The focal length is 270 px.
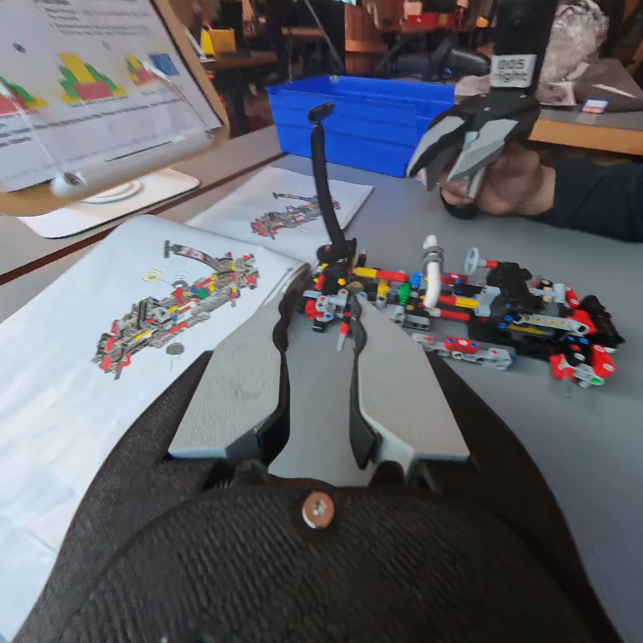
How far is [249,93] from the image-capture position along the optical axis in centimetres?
424.9

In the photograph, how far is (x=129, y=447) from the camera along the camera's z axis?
0.06m

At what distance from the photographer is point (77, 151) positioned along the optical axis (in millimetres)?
278

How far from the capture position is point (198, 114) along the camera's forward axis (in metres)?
0.38

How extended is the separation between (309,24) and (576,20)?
335.5 centimetres

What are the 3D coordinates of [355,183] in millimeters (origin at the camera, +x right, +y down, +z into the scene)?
(57, -232, 452)

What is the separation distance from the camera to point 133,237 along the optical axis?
0.886ft

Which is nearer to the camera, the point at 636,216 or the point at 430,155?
the point at 430,155

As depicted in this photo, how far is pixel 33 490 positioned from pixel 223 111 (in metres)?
0.50

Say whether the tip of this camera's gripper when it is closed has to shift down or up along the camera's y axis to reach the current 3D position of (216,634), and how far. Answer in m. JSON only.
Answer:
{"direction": "down", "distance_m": 0.058}

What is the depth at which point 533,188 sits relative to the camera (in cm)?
31.7

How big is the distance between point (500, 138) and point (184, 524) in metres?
0.34

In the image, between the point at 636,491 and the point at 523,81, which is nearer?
the point at 636,491

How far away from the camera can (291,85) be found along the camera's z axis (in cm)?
52.1

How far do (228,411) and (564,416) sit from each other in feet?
0.74

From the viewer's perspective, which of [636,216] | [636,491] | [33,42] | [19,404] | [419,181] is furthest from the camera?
[419,181]

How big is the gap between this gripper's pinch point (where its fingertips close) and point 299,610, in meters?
0.13

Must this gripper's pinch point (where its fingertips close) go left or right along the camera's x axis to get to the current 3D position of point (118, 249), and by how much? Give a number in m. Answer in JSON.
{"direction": "left", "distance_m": 0.197}

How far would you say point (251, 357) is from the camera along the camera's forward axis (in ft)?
0.30

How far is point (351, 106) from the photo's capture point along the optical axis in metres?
0.43

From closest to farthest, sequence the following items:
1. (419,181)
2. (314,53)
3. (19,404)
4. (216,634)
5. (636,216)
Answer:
(216,634)
(19,404)
(636,216)
(419,181)
(314,53)

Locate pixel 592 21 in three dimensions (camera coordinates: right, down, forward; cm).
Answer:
(65.7, -72.8, 65.4)

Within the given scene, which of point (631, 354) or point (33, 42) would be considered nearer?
point (631, 354)

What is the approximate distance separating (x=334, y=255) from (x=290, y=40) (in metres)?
3.63

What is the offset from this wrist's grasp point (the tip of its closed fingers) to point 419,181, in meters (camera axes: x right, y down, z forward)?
(0.167, -0.223, 0.306)

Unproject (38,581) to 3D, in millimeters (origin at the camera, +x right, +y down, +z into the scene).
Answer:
(-130, 119, 124)

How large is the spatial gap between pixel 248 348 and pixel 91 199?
1.527ft
